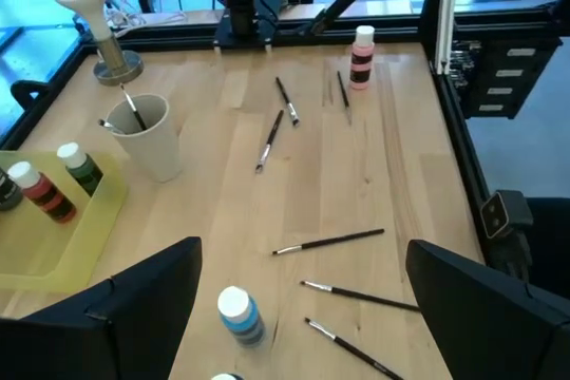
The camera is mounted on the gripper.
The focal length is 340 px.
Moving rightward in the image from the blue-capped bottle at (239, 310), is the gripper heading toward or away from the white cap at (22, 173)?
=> Away from.
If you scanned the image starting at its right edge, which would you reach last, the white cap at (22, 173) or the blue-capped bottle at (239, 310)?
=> The white cap.
